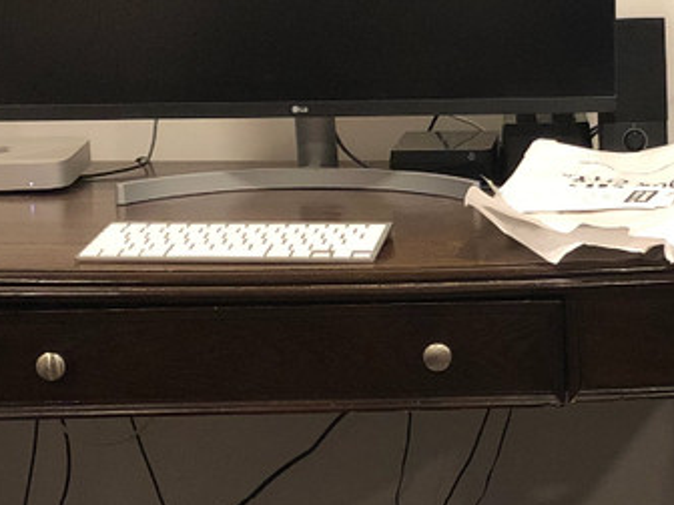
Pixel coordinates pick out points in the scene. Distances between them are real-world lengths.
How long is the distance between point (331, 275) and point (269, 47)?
1.38 ft

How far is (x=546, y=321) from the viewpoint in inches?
58.1

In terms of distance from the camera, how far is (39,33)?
1.81 m

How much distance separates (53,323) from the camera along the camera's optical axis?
1489 mm

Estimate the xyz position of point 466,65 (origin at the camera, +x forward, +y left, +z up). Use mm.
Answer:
(1758, -139, 202)

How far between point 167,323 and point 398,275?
218 millimetres

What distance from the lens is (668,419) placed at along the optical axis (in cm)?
215

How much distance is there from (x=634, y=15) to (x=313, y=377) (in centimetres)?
79

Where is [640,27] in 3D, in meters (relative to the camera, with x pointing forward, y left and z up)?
(1.83, -0.34, 0.25)

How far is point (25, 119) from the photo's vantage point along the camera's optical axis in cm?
183

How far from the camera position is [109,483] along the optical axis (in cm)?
222

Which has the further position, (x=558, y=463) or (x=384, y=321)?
(x=558, y=463)

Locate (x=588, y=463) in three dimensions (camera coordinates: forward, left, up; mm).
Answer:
(2166, -334, -281)

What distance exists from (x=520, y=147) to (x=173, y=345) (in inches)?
20.1

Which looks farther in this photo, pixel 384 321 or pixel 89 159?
pixel 89 159

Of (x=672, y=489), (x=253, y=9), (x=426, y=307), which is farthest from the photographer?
(x=672, y=489)

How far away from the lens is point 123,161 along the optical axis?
2.11 m

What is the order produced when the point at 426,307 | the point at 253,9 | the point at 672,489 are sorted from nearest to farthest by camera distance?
1. the point at 426,307
2. the point at 253,9
3. the point at 672,489

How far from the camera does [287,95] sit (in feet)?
5.87

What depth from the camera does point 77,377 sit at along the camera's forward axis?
1.50 m

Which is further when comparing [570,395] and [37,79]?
[37,79]

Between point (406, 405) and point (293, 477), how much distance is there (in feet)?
2.41

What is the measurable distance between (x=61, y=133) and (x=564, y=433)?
780mm
